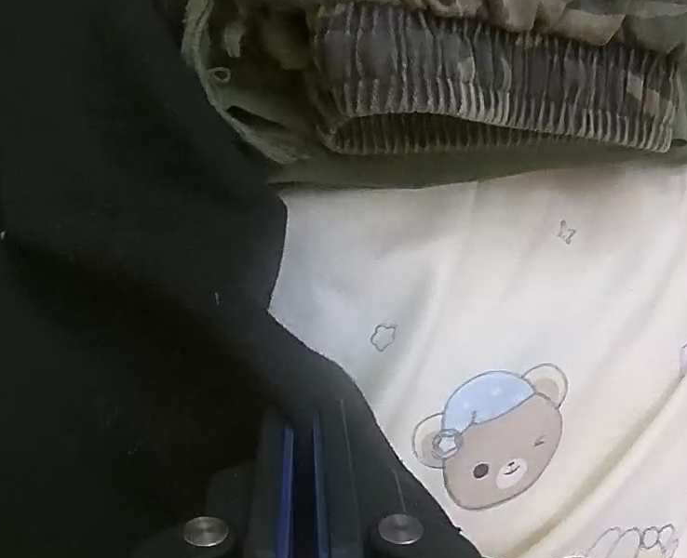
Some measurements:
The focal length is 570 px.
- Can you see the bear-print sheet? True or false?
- true
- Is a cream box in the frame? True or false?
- false
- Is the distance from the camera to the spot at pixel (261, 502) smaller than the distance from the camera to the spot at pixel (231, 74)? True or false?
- true
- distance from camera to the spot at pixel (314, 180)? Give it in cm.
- approximately 20.3 centimeters
